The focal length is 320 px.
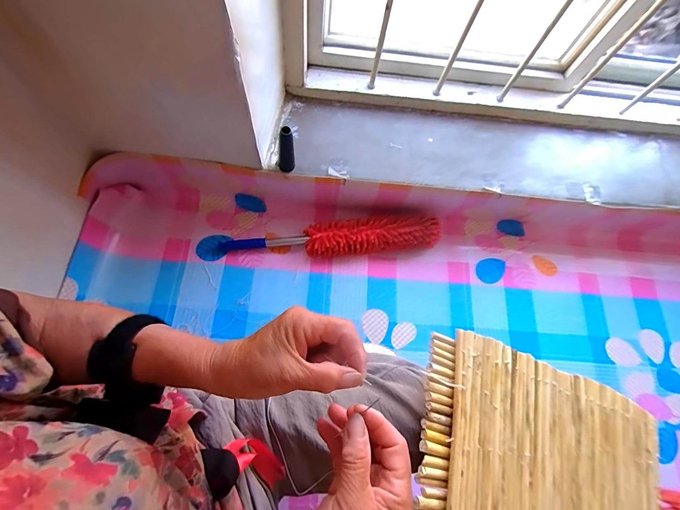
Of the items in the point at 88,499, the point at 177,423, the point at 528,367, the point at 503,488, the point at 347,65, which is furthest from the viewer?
the point at 347,65

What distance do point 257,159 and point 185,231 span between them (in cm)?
30.6

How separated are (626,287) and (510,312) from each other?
1.107 feet

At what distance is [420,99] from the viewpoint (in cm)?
81.1

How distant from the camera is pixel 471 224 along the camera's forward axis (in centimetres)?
88.8

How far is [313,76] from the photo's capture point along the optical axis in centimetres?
80.8

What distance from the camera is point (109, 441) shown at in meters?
0.229

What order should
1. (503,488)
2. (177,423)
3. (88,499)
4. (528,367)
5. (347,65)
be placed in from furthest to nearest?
1. (347,65)
2. (528,367)
3. (503,488)
4. (177,423)
5. (88,499)

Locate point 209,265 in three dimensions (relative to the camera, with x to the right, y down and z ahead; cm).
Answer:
(-33.1, 2.6, 81.5)

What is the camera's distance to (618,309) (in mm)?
838

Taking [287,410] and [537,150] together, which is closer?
[287,410]

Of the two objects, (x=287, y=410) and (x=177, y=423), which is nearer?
(x=177, y=423)

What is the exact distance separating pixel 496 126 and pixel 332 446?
2.779 ft

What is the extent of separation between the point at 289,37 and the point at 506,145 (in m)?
0.569

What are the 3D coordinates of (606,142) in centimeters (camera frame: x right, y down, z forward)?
(69.4, -29.3, 84.1)

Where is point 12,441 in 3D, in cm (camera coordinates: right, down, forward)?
(-18.9, 10.7, 18.5)

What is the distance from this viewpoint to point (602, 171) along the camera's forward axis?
2.644 feet

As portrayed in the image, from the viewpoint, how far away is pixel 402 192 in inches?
30.82

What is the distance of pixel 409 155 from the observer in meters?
0.779

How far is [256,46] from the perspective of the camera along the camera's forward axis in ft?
1.971

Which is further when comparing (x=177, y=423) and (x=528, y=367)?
(x=528, y=367)

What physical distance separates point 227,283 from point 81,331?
1.777 ft

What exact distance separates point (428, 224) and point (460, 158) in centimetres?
17.7
